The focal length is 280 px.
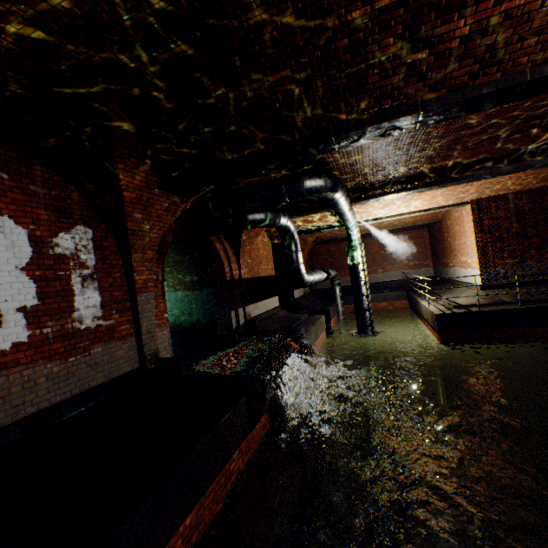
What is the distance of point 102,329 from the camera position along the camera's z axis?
5.30 metres

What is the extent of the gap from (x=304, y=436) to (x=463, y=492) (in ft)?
16.9

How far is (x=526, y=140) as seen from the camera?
6645 millimetres

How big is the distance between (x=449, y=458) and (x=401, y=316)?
457 inches

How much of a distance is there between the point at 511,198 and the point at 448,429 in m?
9.76

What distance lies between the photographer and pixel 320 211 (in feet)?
31.7

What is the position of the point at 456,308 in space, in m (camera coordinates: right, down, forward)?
(7.40, 1.38, 11.17)

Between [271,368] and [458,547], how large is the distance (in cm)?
658

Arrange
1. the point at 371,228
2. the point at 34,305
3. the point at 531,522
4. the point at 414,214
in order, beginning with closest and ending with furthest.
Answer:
the point at 34,305
the point at 531,522
the point at 414,214
the point at 371,228

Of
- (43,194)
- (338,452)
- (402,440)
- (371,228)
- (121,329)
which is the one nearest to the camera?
(43,194)

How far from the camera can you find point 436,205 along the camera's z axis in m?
12.5

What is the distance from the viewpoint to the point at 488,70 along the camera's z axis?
11.6 ft

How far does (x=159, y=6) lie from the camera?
2502 mm

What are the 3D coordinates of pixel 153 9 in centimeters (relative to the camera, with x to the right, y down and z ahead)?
(-109, -240, 252)

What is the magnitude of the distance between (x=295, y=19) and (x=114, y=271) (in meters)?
5.18

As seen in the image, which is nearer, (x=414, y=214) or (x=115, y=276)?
(x=115, y=276)

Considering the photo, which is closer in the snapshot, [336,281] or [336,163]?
[336,163]

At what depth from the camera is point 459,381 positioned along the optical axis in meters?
10.6

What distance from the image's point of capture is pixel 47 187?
470 cm

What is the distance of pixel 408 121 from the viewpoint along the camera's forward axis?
165 inches

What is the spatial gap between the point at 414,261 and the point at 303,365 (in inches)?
645

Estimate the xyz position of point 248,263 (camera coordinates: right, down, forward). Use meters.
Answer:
(-1.08, -0.47, 11.84)

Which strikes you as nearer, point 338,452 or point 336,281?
point 338,452
